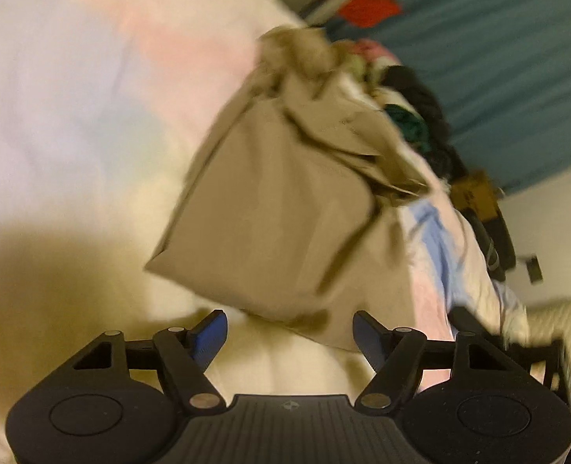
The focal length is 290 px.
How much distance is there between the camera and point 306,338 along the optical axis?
0.20 metres

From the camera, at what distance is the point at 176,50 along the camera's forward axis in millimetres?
214

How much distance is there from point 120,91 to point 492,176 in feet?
6.89

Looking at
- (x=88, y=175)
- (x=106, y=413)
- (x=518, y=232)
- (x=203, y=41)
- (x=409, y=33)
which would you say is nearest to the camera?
(x=106, y=413)

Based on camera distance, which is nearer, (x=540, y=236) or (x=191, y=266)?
(x=191, y=266)

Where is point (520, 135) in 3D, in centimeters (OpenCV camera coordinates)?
(144.0, -62.5, 129.6)

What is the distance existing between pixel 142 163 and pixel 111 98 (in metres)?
0.06

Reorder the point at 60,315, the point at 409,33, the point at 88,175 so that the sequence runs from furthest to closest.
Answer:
1. the point at 409,33
2. the point at 88,175
3. the point at 60,315

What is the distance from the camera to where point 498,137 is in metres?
1.37

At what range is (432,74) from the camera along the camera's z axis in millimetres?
1248

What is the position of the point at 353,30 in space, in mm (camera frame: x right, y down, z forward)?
(327, -1012, 1177)

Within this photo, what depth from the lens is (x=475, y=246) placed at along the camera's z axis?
0.74 meters

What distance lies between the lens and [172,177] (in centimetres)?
17.4

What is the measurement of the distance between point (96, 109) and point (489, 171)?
207.6 cm

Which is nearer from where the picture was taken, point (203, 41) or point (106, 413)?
point (106, 413)

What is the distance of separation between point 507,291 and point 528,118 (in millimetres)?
1079

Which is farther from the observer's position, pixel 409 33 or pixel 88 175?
pixel 409 33

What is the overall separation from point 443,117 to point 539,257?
1072 mm

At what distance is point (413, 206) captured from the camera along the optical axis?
1.611 ft

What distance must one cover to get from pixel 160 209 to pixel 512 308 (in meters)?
1.33

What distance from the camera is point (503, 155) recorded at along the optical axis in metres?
1.45

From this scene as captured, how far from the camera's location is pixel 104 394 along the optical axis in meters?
0.05

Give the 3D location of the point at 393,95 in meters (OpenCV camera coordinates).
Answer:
(0.432, -0.560, 1.041)
